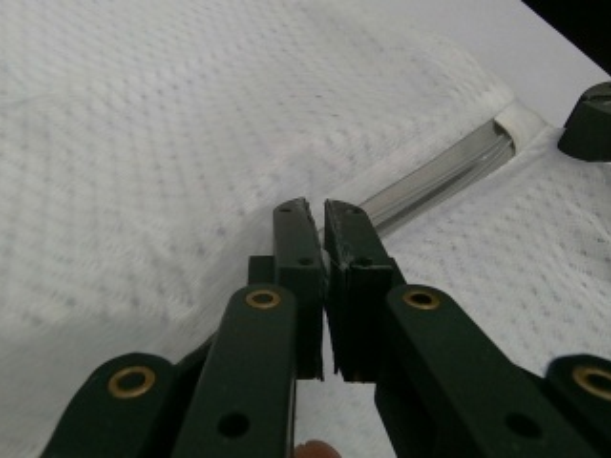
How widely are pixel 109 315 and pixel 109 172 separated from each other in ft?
0.184

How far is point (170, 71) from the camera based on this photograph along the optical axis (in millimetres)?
162

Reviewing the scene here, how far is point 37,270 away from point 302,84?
126 mm

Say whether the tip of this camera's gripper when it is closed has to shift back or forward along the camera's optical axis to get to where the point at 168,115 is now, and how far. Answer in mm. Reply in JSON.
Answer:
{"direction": "forward", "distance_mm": 38}

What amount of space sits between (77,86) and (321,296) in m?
0.122

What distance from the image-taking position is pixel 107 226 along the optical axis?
122mm

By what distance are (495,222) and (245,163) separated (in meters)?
0.108

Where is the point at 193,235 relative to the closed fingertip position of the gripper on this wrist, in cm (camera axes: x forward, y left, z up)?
(0.2, 3.3, 0.6)

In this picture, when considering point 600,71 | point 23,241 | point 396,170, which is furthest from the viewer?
point 600,71

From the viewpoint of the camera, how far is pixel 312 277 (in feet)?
0.267

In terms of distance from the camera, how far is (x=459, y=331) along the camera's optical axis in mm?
65

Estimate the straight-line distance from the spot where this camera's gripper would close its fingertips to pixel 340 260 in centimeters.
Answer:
3.2

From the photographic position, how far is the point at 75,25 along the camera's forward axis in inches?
6.03

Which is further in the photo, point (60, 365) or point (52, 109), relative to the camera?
point (52, 109)

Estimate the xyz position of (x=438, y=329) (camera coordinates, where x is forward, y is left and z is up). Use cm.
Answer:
(6.6, -2.0, -1.6)

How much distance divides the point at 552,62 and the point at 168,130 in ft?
1.117

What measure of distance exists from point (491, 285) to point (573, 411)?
0.123 m

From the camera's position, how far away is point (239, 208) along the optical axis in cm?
12.8

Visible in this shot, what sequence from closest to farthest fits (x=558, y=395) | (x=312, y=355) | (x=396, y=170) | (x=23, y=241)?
(x=558, y=395) → (x=312, y=355) → (x=23, y=241) → (x=396, y=170)

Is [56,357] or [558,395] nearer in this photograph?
[558,395]

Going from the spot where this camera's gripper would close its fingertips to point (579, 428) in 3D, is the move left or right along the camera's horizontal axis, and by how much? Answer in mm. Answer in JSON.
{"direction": "right", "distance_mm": 33}

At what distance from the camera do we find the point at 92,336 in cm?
9.4

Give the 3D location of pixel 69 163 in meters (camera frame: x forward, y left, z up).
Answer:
(0.128, 0.076, 0.021)

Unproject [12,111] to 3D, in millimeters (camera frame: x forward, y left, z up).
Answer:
(128, 96, 39)

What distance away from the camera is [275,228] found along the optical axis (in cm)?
9.7

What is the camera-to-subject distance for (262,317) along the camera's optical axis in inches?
2.68
